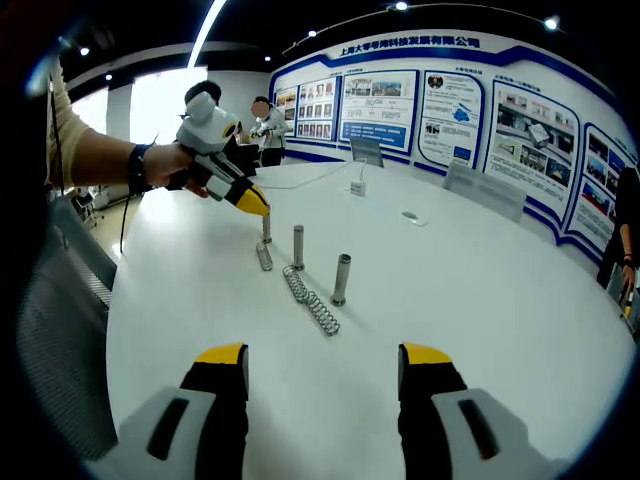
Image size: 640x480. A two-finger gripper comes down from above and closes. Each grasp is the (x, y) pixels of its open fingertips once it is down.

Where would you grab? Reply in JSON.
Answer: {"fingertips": [[329, 275], [354, 290]]}

